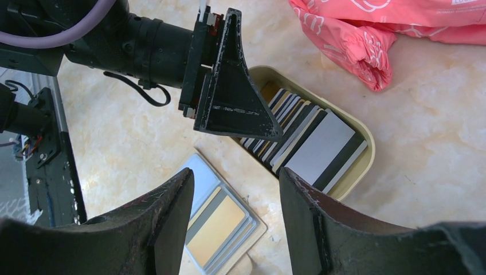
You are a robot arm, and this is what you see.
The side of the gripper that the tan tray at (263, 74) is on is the right.
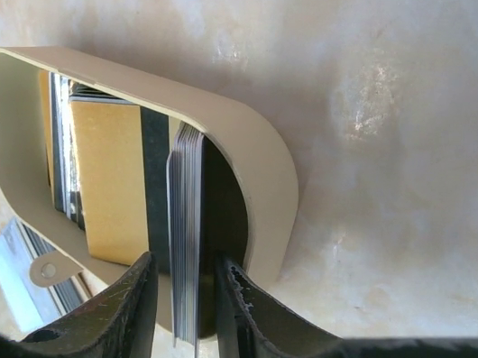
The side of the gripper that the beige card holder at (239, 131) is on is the right.
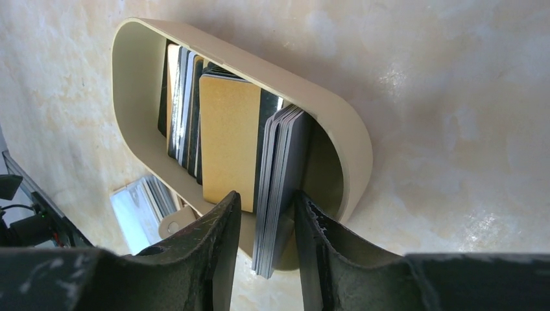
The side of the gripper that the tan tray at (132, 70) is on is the left.
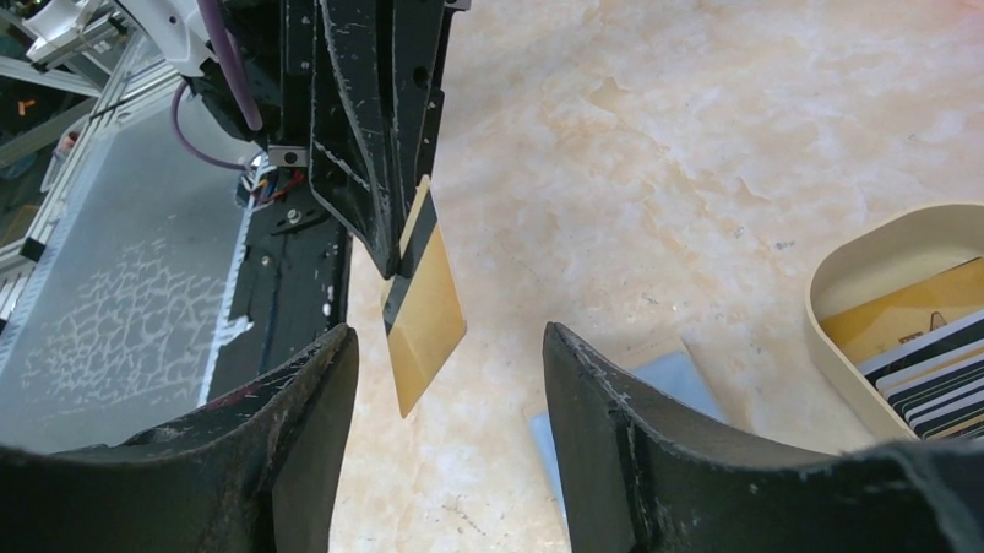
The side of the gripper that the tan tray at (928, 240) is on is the right.
